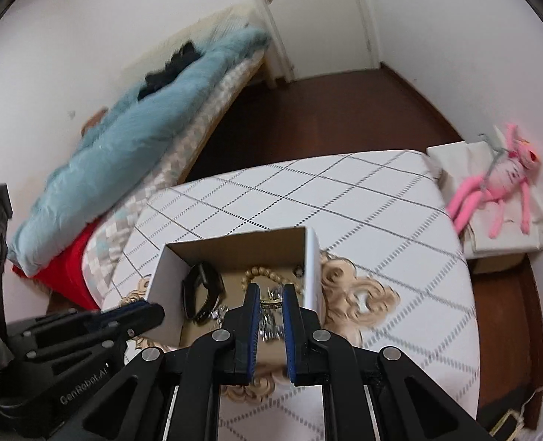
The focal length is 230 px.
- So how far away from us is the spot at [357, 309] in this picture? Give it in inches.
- About 8.2 in.
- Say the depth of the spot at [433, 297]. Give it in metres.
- 0.184 m from the camera.
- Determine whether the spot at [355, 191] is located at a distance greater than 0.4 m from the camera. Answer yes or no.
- no
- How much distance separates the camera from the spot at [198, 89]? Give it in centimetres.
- Depth: 71.7 cm.
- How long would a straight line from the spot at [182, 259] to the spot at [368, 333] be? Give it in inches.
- About 9.3 in apart.
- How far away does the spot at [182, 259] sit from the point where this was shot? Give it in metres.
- Approximately 0.279 m.
